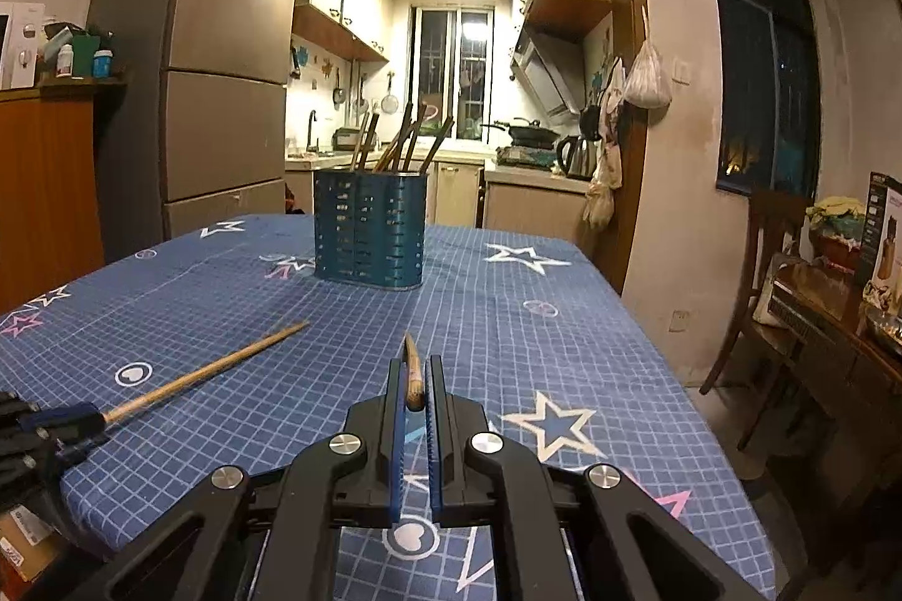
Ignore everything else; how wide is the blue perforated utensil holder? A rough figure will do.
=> 137 mm
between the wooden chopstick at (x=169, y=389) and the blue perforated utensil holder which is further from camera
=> the blue perforated utensil holder
